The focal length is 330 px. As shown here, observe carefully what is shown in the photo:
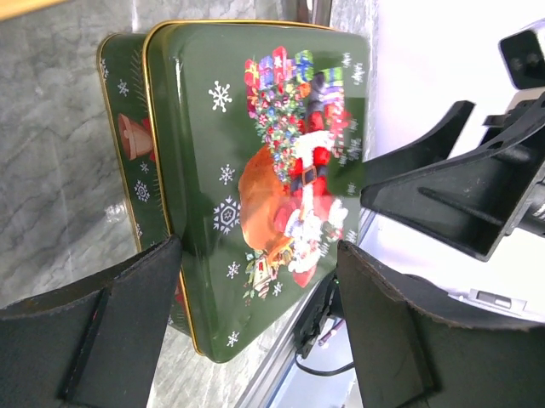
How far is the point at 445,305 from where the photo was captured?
0.253ft

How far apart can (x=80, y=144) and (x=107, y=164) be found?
0.016 metres

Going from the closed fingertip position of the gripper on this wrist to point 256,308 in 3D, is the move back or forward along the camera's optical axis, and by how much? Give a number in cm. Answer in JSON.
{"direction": "forward", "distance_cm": 4.0}

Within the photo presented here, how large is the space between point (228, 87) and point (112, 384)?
111 mm

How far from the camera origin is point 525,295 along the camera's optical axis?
0.658m

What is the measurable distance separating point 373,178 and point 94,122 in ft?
0.700

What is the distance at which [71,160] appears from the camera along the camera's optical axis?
0.482ft

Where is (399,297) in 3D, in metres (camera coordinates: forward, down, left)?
(0.084, 0.023, -0.032)

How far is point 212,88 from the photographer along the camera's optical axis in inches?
5.17

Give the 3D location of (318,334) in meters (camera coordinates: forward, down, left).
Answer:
(0.468, 0.181, -0.067)

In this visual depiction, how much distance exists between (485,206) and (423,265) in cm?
60.6

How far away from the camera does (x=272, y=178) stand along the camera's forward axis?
17.3cm

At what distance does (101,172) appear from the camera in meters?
0.161

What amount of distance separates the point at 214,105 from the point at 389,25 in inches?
19.48

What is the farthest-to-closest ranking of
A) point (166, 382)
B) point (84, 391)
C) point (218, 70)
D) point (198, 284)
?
1. point (166, 382)
2. point (198, 284)
3. point (218, 70)
4. point (84, 391)

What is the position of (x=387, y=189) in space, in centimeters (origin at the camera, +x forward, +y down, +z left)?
(20.1, -1.0, -7.0)

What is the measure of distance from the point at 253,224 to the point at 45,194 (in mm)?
93

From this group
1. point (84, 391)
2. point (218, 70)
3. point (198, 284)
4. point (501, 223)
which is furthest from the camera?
point (501, 223)

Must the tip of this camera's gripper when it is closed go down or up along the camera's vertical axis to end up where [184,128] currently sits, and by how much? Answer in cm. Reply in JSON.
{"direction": "up", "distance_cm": 4.7}

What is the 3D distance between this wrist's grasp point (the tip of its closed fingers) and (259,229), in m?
0.025

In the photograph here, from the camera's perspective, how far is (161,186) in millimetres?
143

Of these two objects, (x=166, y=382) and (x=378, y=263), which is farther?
(x=166, y=382)

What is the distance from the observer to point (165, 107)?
126 millimetres

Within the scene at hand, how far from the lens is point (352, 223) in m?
0.271

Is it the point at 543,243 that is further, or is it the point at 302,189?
the point at 543,243

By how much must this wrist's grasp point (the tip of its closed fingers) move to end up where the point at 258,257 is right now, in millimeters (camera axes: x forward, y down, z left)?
(31, 10, 1)

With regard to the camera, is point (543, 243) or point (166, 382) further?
point (543, 243)
